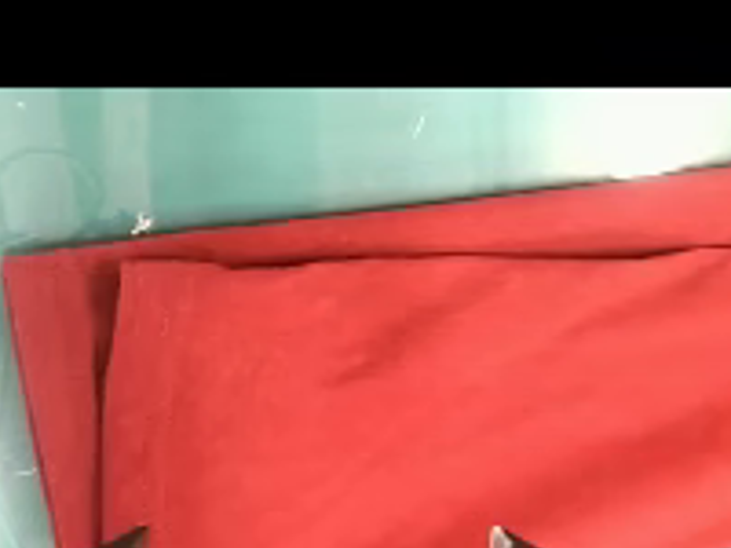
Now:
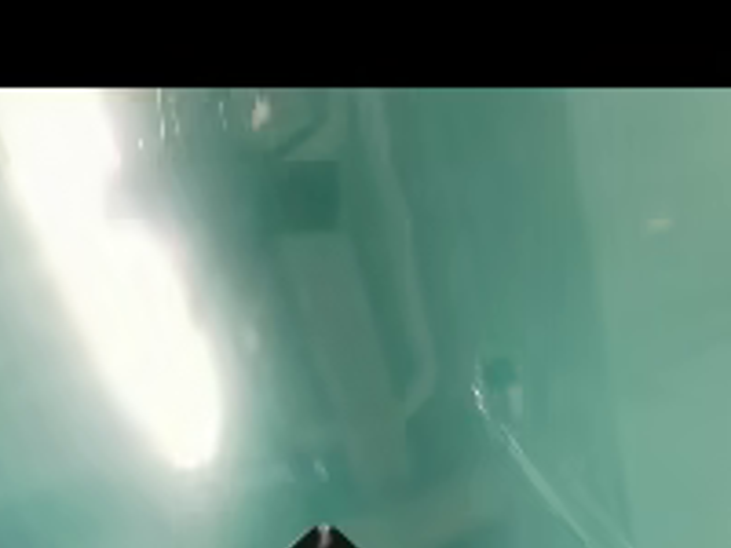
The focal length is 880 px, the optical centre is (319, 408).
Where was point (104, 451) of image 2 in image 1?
out of view
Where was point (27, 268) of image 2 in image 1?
out of view
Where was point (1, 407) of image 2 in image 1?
out of view
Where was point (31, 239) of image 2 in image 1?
out of view
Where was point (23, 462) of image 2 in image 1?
out of view
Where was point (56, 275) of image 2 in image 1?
out of view
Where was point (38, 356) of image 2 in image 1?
out of view
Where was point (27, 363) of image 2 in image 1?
out of view
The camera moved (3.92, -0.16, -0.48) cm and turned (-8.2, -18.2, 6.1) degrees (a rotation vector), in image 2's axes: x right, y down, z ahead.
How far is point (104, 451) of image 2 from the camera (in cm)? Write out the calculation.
In image 1: out of view, so can't triangulate
Estimated depth ≈ 31.8 cm
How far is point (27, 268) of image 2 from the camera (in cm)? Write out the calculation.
In image 1: out of view, so can't triangulate
Estimated depth ≈ 28.4 cm
